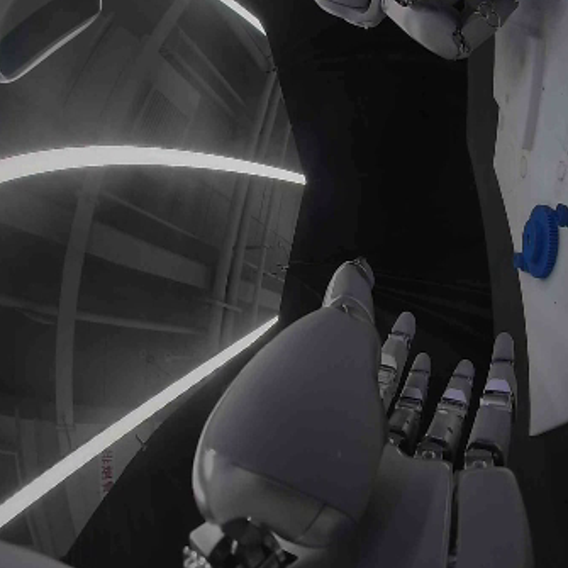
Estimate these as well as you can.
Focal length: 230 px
(1) i need the depth for the point at (529, 361)
Solution: about 5.4 in
(2) Estimate the distance from the camera to the point at (487, 167).
Solution: about 12.2 in
(3) The point at (412, 143) to the point at (487, 167), how far?
Solution: about 40.8 in
(4) Let me know the depth of the point at (495, 253).
Solution: about 10.9 in
(5) The point at (412, 143): less than 30 in from camera?
Solution: nope
(6) Can you see whether the point at (304, 136) or the point at (514, 331) is farther from the camera?
Solution: the point at (304, 136)
(7) how far away is the point at (495, 253) from the point at (529, 361)
Solution: about 8.2 in
